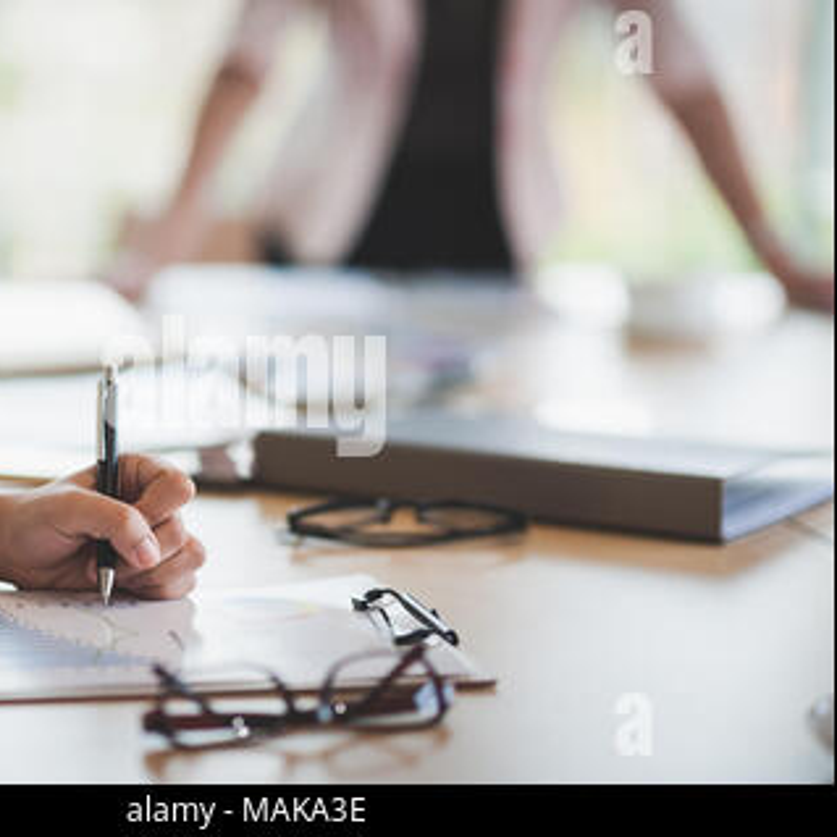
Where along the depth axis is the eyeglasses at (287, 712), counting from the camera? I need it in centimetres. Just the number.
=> 101.8
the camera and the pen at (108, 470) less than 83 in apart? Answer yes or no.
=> yes
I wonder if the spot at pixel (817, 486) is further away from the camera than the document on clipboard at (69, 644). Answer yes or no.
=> yes
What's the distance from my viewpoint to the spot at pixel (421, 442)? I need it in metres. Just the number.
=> 1.461
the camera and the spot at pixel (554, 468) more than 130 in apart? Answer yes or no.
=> no
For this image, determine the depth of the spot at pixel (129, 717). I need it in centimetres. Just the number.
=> 102.6
